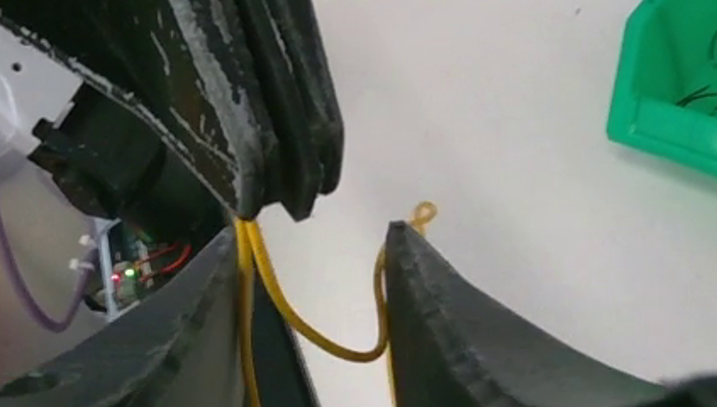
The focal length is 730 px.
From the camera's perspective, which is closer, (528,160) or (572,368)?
(572,368)

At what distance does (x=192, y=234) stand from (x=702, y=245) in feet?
1.116

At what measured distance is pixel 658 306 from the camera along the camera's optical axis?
378 mm

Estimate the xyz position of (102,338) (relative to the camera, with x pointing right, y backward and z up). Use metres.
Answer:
(-0.032, -0.090, -0.016)

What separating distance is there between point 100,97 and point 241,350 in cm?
39.2

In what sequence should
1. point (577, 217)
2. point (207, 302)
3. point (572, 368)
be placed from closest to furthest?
point (572, 368) → point (207, 302) → point (577, 217)

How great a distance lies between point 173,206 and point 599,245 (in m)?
0.298

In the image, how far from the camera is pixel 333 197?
1.692ft

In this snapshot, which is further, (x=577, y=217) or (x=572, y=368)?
(x=577, y=217)

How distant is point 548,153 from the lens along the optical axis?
0.456m

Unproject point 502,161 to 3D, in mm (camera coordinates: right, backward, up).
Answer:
(91, -468, 27)

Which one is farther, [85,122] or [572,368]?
[85,122]

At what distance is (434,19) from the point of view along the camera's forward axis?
57.1 centimetres

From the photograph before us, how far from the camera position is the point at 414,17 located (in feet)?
1.916

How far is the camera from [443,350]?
0.291 ft

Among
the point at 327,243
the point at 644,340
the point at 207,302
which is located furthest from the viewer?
the point at 327,243

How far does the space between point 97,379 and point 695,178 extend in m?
0.393

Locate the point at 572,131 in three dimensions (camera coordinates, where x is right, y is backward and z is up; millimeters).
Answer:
(132, -458, 45)

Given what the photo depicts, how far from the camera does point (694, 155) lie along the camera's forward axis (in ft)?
1.234

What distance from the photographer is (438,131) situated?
50.6 cm

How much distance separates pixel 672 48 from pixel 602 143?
0.069m

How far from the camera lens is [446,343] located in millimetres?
89

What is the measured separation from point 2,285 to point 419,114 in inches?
15.57
